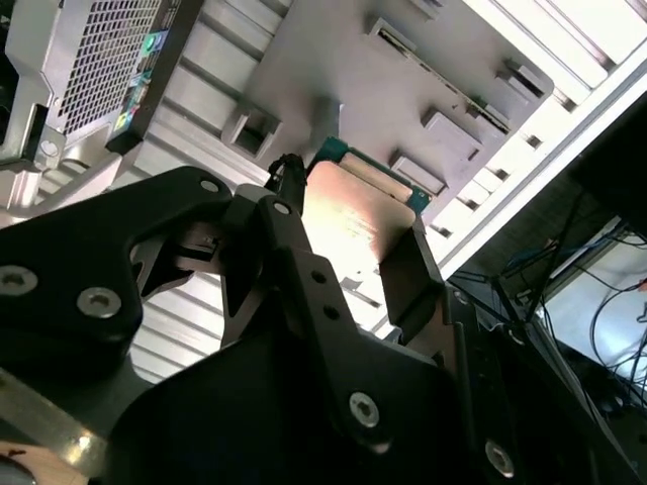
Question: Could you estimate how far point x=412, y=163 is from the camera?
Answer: 36.3 cm

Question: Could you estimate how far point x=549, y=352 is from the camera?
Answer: 121.1 cm

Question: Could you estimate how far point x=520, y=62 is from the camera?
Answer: 32.3 cm

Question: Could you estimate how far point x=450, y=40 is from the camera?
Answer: 31.8 cm

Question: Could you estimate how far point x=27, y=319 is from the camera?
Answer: 5.8 cm

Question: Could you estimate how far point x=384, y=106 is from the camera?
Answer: 34.7 cm

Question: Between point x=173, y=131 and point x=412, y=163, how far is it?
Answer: 22.3 cm

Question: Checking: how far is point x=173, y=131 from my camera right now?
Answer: 37.1 cm

